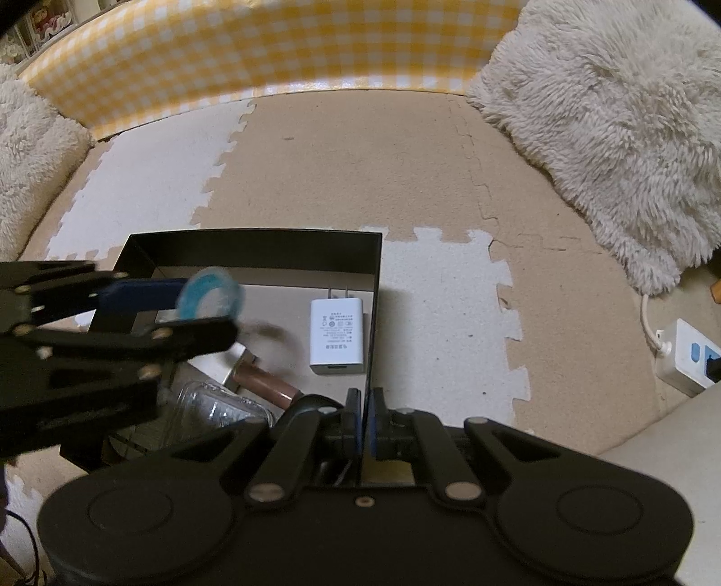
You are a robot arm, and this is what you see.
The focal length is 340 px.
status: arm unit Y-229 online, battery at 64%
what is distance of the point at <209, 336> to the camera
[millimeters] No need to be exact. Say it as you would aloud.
One hundred thirty-three millimetres

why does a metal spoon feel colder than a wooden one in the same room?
metal conducts heat away from your hand faster than wood does.

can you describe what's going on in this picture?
a black gripper is over an open black box on a floor of beige and white foam puzzle mats. the box holds a white charger, a brown tube and some other small items, and a bluish ring is by the arm on the left. fluffy pale cushions and a yellow and white cloth surround the area.

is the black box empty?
no, it has things in it

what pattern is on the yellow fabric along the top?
a yellow and white check

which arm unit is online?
Y-229

